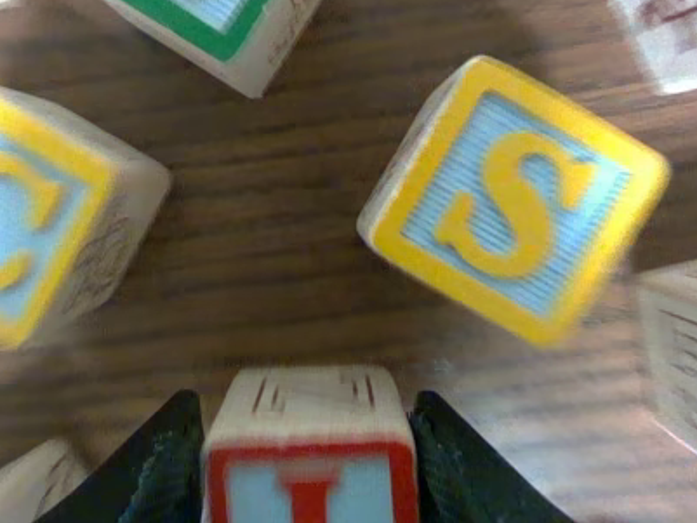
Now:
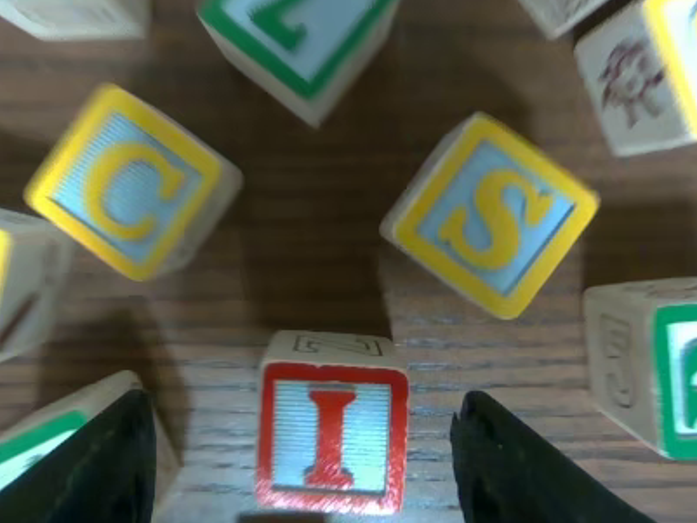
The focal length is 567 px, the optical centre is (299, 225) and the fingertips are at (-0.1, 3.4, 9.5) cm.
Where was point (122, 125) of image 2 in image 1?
out of view
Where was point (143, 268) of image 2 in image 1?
[22, 324]
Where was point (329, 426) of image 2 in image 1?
out of view
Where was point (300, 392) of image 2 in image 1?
[265, 481]
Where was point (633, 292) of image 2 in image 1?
out of view
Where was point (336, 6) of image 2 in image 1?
out of view
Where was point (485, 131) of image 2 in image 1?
[489, 80]
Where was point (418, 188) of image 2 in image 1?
[400, 171]
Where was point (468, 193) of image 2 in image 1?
[473, 171]
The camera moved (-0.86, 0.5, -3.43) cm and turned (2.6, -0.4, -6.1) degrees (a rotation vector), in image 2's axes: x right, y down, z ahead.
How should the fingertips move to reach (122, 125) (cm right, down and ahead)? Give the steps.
Match in image 1: out of view, so can't triangulate
Estimated depth ≈ 11.2 cm
Right of the camera = (x − centre x) × depth ÷ focal length = (122 − 299) × 11.2 ÷ 567 = -3.5 cm
Down from the camera = (y − centre y) × depth ÷ focal length = (125 − 225) × 11.2 ÷ 567 = -2.0 cm
From the fingertips = (right, down, depth) − fingertips = (-3.5, -2.0, 11.2) − (-0.1, 3.4, 9.5) = (-3.4, -5.4, 1.7) cm
Would the fingertips close on that exact spot? no
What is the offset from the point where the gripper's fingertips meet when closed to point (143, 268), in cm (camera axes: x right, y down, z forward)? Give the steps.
Match in image 1: (22, 324)
Lens distortion: small
With the camera's turn undone = (22, 324) rotated by (-2.6, 0.4, 6.1) degrees = (14, 320)
Parallax in x = 14 − 143 = -129 px
Pixels from centre = 14 − 299 = -285 px
Depth = (focal length × move right − pixels from centre × move ahead) ÷ parallax = (567 × (-0.86) − (-285) × (-3.43)) ÷ (-129) = (-487.62 − 977.55) ÷ (-129) = -1465.17 ÷ (-129) = 11.4 cm
Right of the camera = (x − centre x) × depth ÷ focal length = (143 − 299) × 11.4 ÷ 567 = -3.1 cm
Down from the camera = (y − centre y) × depth ÷ focal length = (268 − 225) × 11.4 ÷ 567 = 0.9 cm
From the fingertips = (right, down, depth) − fingertips = (-3.1, 0.9, 11.4) − (-0.1, 3.4, 9.5) = (-3.0, -2.5, 1.9) cm
Would the fingertips close on that exact spot? no
